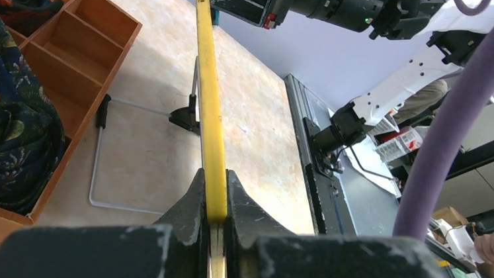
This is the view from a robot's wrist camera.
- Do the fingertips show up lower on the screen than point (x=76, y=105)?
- Yes.
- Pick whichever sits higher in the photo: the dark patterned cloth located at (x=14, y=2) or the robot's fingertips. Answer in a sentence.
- In the photo, the dark patterned cloth located at (x=14, y=2) appears higher than the robot's fingertips.
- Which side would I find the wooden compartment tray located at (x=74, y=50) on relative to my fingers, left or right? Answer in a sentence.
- The side of the gripper that the wooden compartment tray is on is the left.
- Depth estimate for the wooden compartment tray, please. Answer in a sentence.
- Judging by eye, the wooden compartment tray is 36.9 centimeters from the camera.
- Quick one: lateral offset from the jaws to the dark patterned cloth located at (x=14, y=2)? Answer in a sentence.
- The left-right offset of the dark patterned cloth located at (x=14, y=2) with respect to the end effector is 18.8 centimeters left.
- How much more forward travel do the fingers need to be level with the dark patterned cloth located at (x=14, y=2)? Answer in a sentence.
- The approach depth from the fingertips to the dark patterned cloth located at (x=14, y=2) is about 18.2 centimeters.
